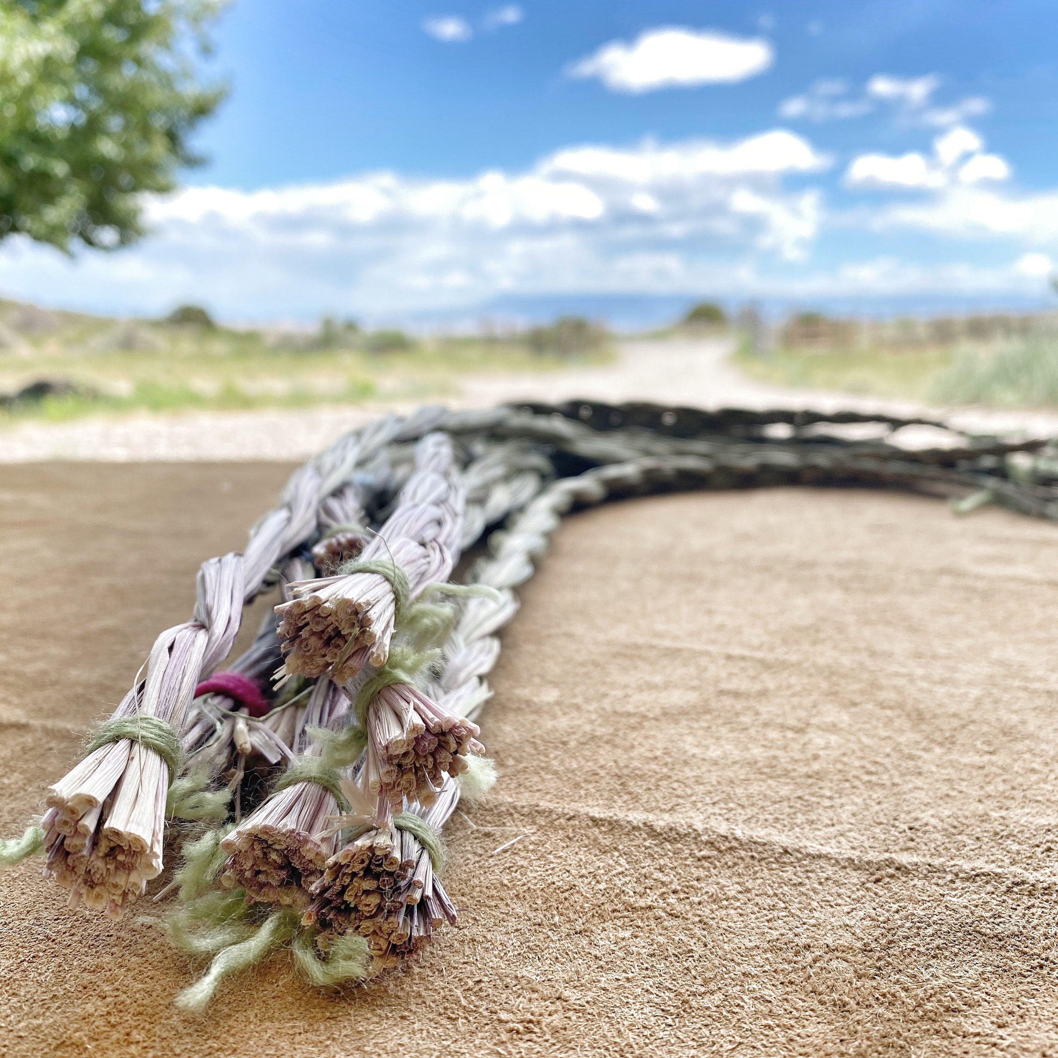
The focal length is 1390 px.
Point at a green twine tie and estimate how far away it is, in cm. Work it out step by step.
Location: (142, 735)
Endpoints: (98, 728), (179, 747)
Span in the image = sqrt((179 - 98)^2 + (747 - 728)^2) = 83 px
Real span ≈ 1.9 cm
Depth = focal length * real span / span in the image = 1390 * 1.9 / 83 = 31.8 cm
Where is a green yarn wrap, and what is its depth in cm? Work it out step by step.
Location: (240, 958)
Endpoints: (179, 1006), (296, 912)
Span in the image = sqrt((296 - 179)^2 + (1006 - 912)^2) = 150 px
Real span ≈ 3.4 cm
Depth = focal length * real span / span in the image = 1390 * 3.4 / 150 = 31.5 cm
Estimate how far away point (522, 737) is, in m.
0.34
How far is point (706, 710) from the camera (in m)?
0.35
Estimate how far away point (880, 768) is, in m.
0.34
